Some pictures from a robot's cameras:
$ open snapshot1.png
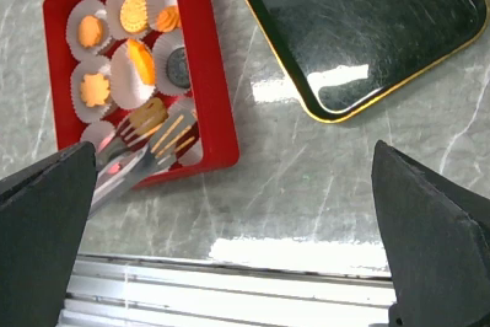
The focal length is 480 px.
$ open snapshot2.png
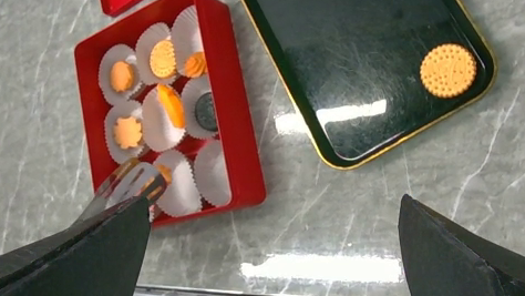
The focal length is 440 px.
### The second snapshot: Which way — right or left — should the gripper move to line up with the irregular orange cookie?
right

